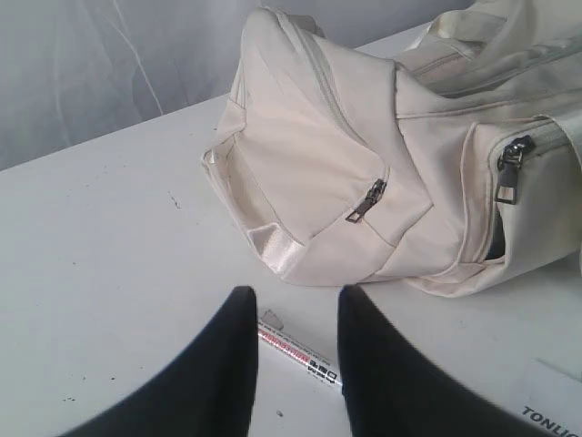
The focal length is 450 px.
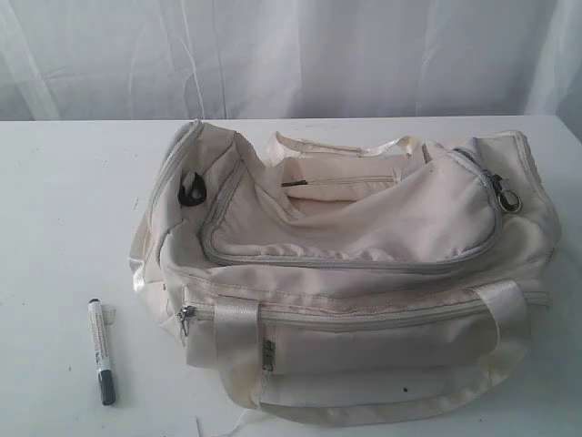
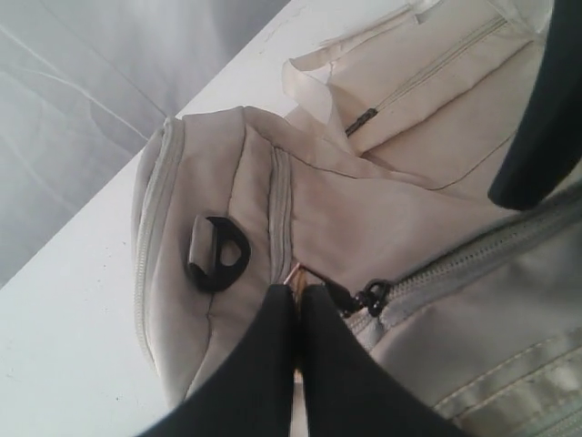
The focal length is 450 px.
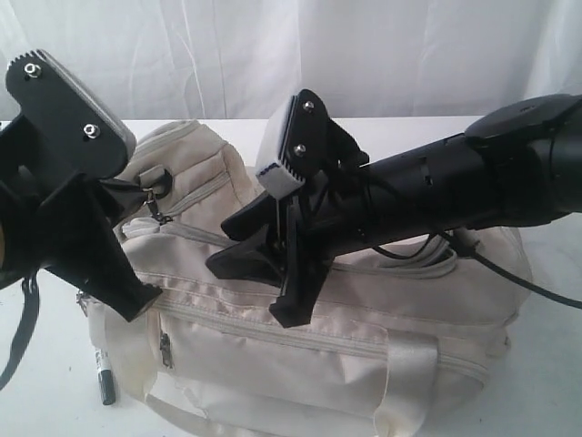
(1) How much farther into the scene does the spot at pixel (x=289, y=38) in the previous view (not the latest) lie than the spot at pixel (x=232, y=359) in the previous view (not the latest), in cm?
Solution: It's 56.8 cm deeper.
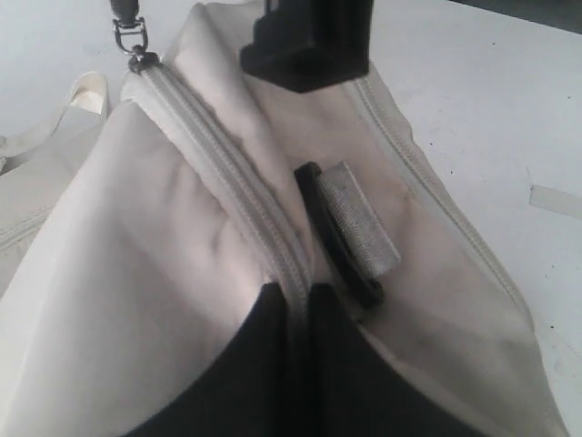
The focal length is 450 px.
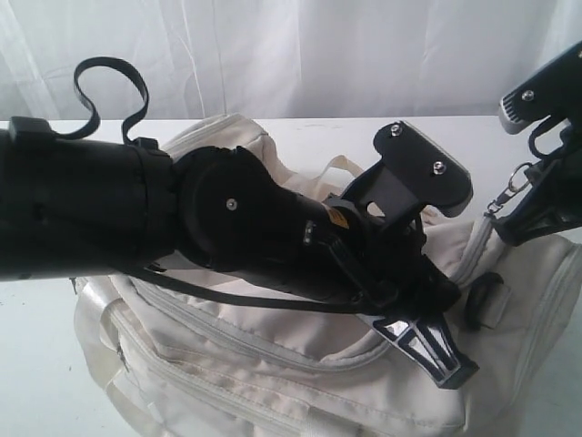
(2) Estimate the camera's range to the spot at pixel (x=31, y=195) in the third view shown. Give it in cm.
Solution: The depth is 66.9 cm.
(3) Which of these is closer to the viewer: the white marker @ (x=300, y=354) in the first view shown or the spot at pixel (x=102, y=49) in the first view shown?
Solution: Looks like the white marker @ (x=300, y=354) in the first view shown.
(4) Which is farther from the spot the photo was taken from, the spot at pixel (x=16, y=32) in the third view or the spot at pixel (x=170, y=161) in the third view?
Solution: The spot at pixel (x=16, y=32) in the third view sits farther back.
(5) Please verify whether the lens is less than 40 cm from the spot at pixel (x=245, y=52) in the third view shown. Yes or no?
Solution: No
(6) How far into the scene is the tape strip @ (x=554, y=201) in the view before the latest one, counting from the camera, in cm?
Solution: Roughly 34.7 cm.
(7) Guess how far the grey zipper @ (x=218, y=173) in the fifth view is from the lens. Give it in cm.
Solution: Looks like 12.9 cm.
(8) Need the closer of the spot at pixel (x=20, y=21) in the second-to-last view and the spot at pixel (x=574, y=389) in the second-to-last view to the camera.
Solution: The spot at pixel (x=574, y=389) in the second-to-last view is closer to the camera.
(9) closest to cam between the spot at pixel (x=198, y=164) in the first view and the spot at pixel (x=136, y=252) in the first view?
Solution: Looks like the spot at pixel (x=136, y=252) in the first view.
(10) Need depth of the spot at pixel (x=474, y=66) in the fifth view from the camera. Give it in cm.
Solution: That's 42.6 cm.
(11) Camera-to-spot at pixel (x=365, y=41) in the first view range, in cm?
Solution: About 86.0 cm.
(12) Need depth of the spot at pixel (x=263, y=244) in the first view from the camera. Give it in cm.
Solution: Somewhere near 37.0 cm.
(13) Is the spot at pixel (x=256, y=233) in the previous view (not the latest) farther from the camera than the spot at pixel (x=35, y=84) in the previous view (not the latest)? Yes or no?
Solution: No
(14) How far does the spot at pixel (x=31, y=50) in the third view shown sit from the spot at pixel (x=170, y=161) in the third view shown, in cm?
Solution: Looks like 41.8 cm.
